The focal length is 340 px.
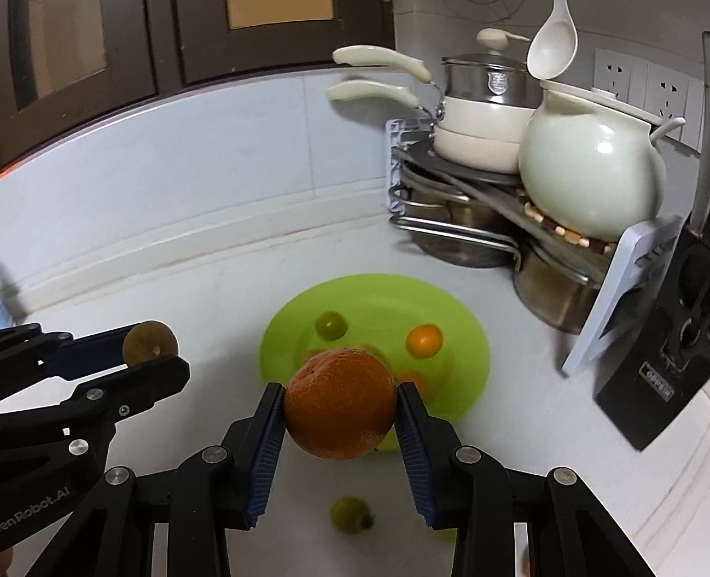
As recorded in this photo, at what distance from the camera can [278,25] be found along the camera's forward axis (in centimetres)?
40.6

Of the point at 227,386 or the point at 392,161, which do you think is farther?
the point at 392,161

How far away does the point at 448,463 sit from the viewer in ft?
0.24

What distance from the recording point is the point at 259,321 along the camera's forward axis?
1.243ft

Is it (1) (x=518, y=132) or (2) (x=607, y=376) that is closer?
(2) (x=607, y=376)

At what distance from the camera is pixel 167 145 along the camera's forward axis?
40.0cm

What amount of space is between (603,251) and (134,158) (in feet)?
1.91

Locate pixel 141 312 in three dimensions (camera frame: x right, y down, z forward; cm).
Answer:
(-29.3, 3.1, 39.9)

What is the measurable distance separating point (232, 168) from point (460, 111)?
330 millimetres

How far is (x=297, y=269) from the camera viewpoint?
46.0 centimetres

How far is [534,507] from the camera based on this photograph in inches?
2.39

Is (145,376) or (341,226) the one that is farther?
(341,226)

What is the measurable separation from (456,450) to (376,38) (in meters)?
0.61

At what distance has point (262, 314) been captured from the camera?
38.8cm

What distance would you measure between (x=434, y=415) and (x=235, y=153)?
43.2 cm

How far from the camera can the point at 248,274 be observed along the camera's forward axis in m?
0.46

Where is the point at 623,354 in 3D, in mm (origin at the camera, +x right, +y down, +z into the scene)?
(326, 75, 306)

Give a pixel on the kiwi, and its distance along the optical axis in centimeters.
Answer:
(151, 343), 13.4 centimeters
